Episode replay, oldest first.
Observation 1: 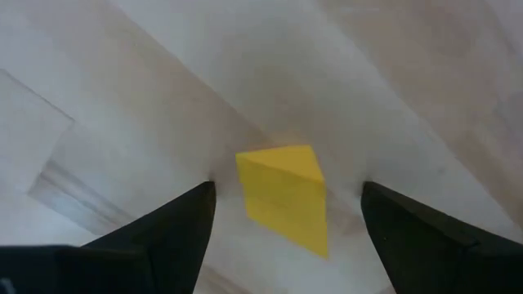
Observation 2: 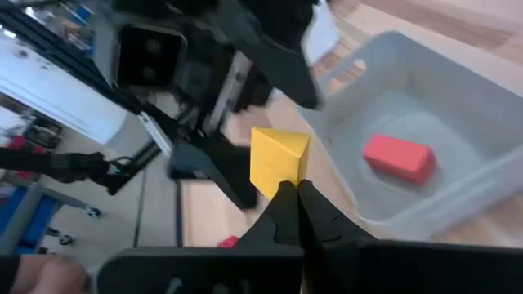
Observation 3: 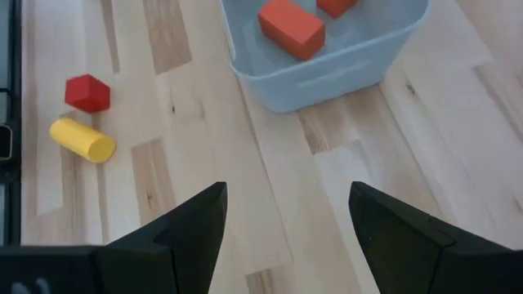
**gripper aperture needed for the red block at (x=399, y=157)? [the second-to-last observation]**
I'd put it at 36 millimeters.

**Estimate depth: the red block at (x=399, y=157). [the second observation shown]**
About 258 millimeters.

